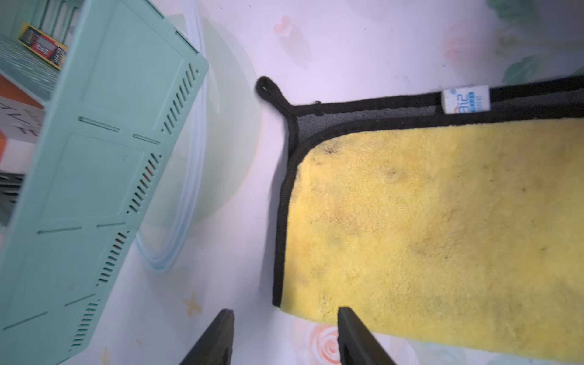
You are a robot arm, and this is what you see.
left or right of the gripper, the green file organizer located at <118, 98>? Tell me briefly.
Hmm, left.
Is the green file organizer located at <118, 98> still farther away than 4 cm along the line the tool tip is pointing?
yes
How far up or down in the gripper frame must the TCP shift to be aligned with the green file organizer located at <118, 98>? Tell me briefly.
Move 7.9 cm up.
